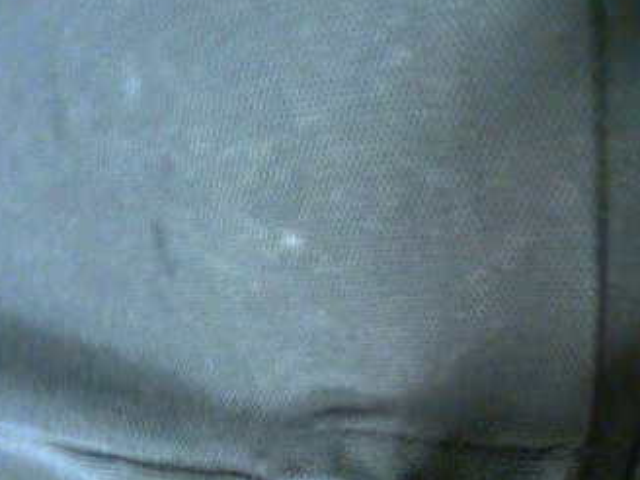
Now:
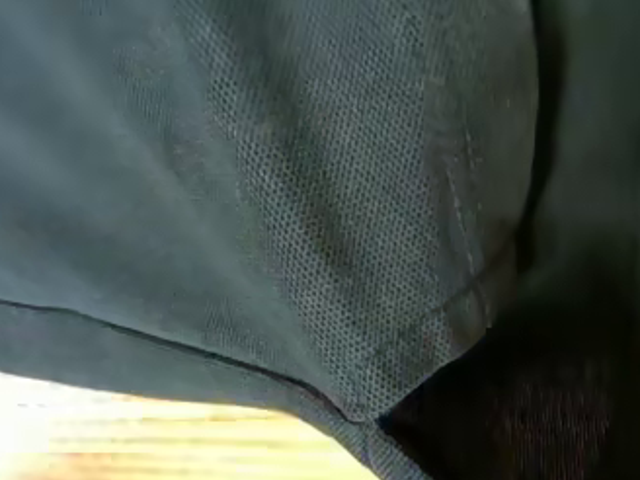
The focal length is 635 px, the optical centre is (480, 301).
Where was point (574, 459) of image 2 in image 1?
out of view
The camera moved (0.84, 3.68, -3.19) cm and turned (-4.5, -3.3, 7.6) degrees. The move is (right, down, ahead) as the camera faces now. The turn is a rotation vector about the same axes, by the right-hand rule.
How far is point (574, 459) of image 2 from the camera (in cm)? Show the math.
Same point in image 1: out of view, so can't triangulate
Depth ≈ 12.8 cm
